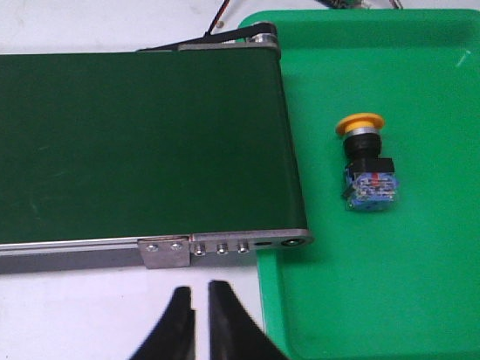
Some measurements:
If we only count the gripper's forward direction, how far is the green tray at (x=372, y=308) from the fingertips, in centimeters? Roughly 17.5 cm.
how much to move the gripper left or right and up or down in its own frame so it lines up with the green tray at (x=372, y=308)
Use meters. 0.125 m to the right / 0.116 m down.
